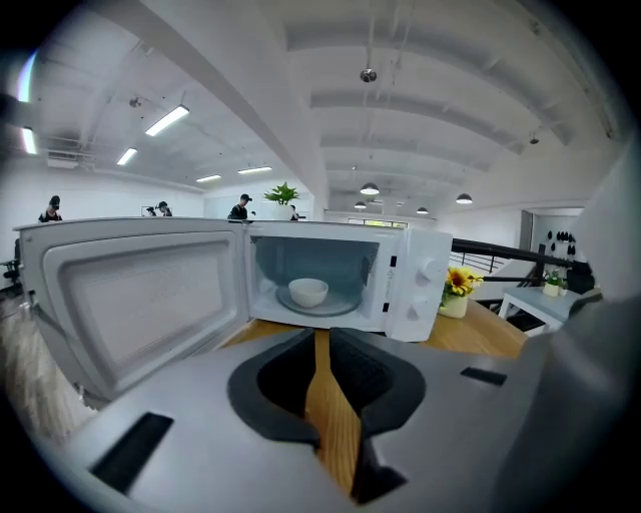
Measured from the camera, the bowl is 0.38 m away.
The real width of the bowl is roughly 0.09 m.
